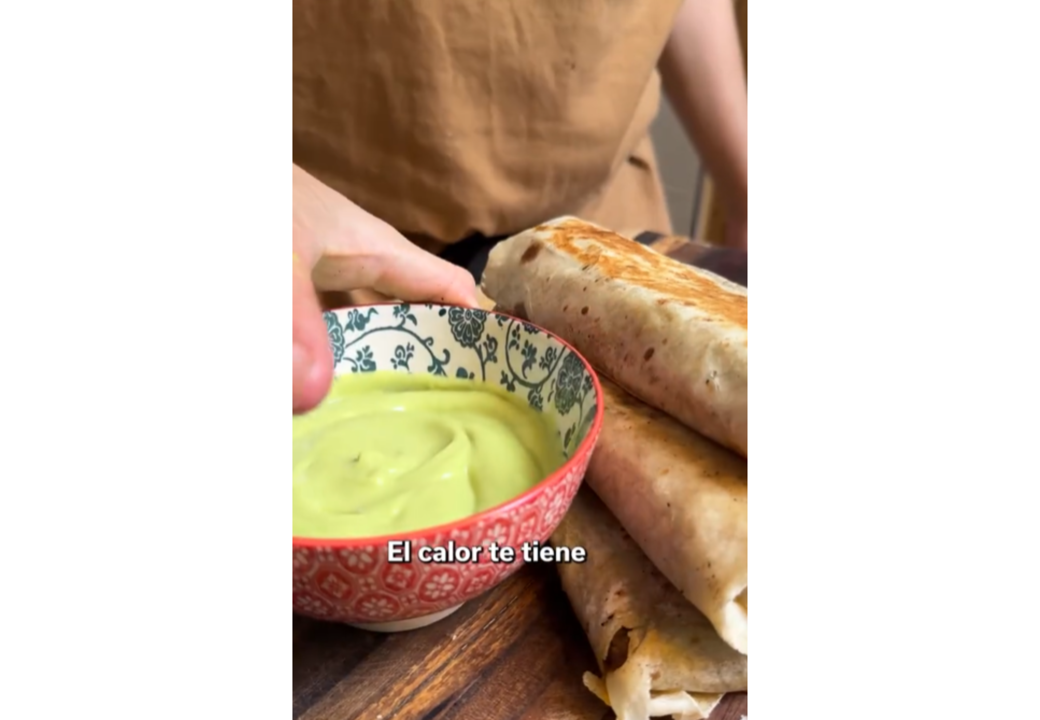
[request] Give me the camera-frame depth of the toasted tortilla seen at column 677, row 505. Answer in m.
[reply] 0.32 m
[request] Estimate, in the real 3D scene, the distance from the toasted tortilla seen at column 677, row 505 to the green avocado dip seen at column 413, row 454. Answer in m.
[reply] 0.08 m
